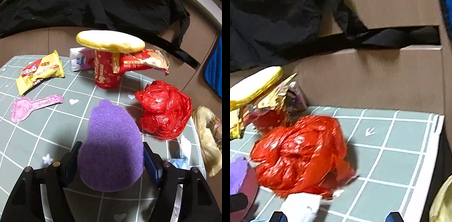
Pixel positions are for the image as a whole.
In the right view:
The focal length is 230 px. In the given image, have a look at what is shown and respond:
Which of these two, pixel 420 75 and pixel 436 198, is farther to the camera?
pixel 420 75

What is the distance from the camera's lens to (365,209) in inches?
8.03

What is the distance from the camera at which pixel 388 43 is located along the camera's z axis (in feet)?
0.933

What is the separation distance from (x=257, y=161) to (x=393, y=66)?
210 mm

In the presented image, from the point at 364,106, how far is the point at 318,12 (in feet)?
0.521

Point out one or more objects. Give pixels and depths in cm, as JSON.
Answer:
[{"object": "counter", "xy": [367, 203], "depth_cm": 21.0}]

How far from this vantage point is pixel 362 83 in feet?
1.122

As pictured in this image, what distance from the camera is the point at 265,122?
31.7cm

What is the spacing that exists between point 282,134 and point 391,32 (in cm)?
18.3

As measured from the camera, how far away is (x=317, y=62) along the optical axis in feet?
1.181

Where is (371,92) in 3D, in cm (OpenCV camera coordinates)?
(4.6, -2.7, 34.3)

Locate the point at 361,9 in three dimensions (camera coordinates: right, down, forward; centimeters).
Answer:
(2.7, -13.3, 28.0)

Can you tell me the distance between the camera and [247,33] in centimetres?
36.6

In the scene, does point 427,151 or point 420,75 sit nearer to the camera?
point 427,151

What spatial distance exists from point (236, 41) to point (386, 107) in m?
0.264

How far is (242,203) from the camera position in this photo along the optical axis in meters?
0.216

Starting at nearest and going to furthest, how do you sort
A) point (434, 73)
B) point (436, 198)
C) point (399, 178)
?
point (436, 198) < point (399, 178) < point (434, 73)

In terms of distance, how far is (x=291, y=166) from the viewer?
22.5 centimetres
